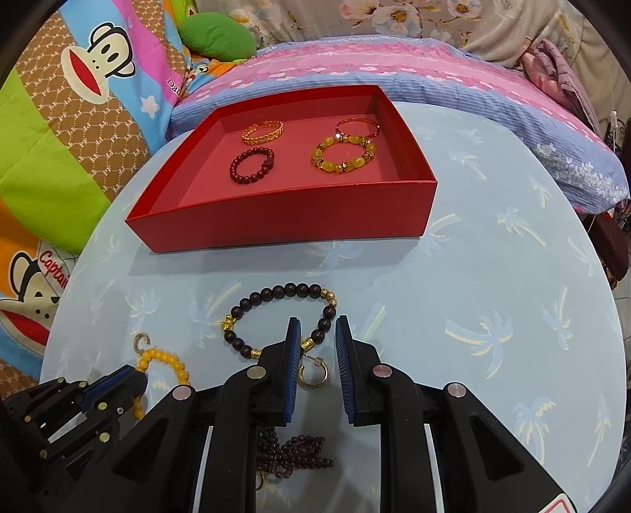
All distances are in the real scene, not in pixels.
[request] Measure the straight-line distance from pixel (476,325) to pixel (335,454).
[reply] Measured point to point, pixel (476,325) and pixel (335,454) are 0.114 metres apart.
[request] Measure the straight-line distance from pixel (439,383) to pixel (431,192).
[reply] Measured point to point, pixel (439,383) and pixel (431,192) are 0.112 metres apart.
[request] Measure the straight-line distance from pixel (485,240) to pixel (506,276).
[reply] Measured point to point, pixel (485,240) and pixel (506,276) are 0.035 metres apart.
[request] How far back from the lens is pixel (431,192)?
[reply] Pixel (431,192) is at a depth of 0.131 metres.
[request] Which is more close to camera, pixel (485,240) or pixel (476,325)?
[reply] Looking at pixel (485,240) and pixel (476,325), what sits nearer the lens is pixel (476,325).
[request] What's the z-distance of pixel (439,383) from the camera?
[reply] The distance from the camera to pixel (439,383) is 0.114 metres.
